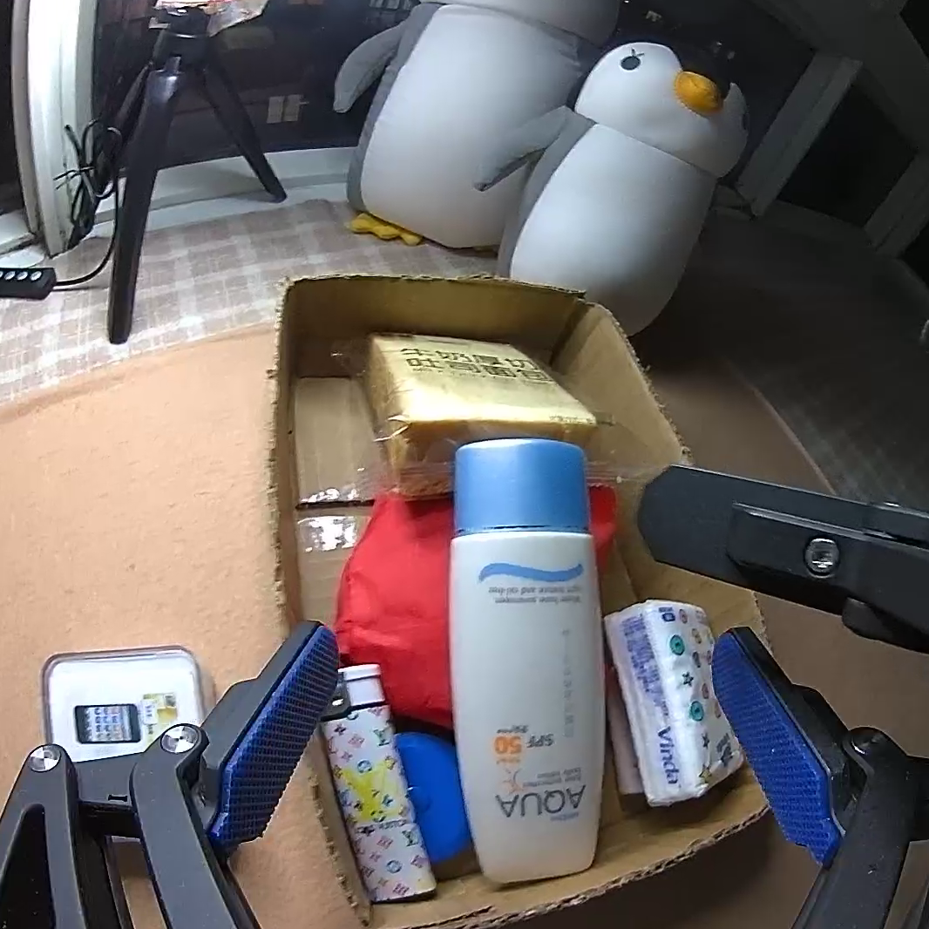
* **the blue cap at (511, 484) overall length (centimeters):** 4.2
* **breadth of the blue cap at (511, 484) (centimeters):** 2.8
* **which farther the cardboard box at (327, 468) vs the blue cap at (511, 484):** cardboard box
